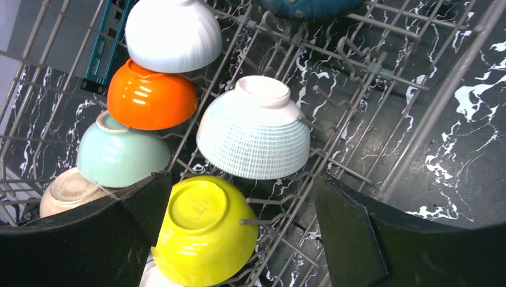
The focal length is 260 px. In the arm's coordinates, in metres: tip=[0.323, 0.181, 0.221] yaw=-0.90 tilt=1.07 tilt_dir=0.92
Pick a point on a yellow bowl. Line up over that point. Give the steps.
Yellow bowl: pixel (203, 251)
Where the gripper would land: (278, 178)
Gap right in the image ≈ -0.068 m
Gap up in the image ≈ -0.063 m
Image right, in the arm's axes = (cos(yaw), sin(yaw)) = (cos(-0.90), sin(-0.90)) = (0.622, -0.783)
Image up, in the arm's axes = (-sin(yaw), cos(yaw)) = (0.783, 0.622)
Move = gap right · image right + gap up · image up = -0.068 · (0.622, -0.783) + (-0.063) · (0.783, 0.622) = (-0.092, 0.014) m
Target = tip + move = (0.323, 0.181) + (-0.092, 0.014) = (0.231, 0.195) m
Distance to move = √((-0.092)² + 0.014²) = 0.093 m
Lined up before moving (within 0.02 m)? 0.093 ≥ 0.02, so no
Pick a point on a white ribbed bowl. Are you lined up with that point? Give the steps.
White ribbed bowl: pixel (173, 30)
Where the gripper would land: (278, 178)
Gap right in the image ≈ -0.118 m
Gap up in the image ≈ 0.162 m
Image right, in the arm's axes = (cos(yaw), sin(yaw)) = (cos(-0.90), sin(-0.90)) = (0.622, -0.783)
Image up, in the arm's axes = (-sin(yaw), cos(yaw)) = (0.783, 0.622)
Move = gap right · image right + gap up · image up = -0.118 · (0.622, -0.783) + 0.162 · (0.783, 0.622) = (0.053, 0.193) m
Target = tip + move = (0.323, 0.181) + (0.053, 0.193) = (0.376, 0.374) m
Distance to move = √(0.053² + 0.193²) = 0.200 m
Lined up (within 0.02 m)? 0.200 ≥ 0.02, so no
